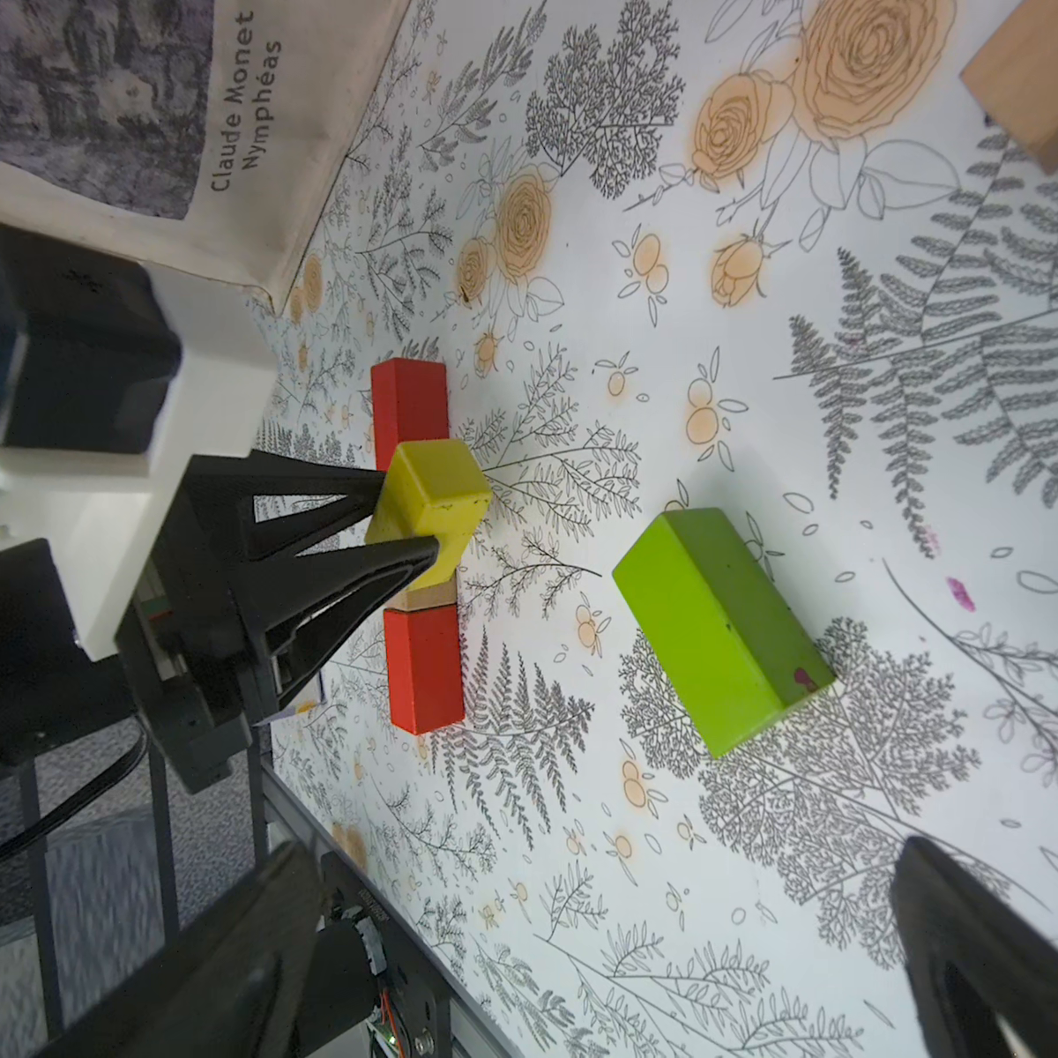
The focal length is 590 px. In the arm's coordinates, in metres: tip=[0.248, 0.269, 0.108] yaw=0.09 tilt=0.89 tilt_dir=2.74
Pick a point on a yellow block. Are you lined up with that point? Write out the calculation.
Yellow block: at (439, 490)
Spot straight below the gripper: (868, 709)
Error right in the image ≈ -0.145 m
Error up in the image ≈ 0.054 m
Image right, in the arm's axes = (cos(yaw), sin(yaw)) = (cos(0.09), sin(0.09)) = (0.996, 0.090)
Image up, in the arm's axes = (-sin(yaw), cos(yaw)) = (-0.090, 0.996)
Move = error right × image right + error up × image up = -0.145 × (0.996, 0.090) + 0.054 × (-0.090, 0.996) = (-0.149, 0.041) m
New position = tip + move = (0.248, 0.269) + (-0.149, 0.041) = (0.099, 0.310) m
Length of the move = √((-0.149)² + 0.041²) = 0.155 m
Lined up (within 0.02 m)? 0.155 ≥ 0.02, so no
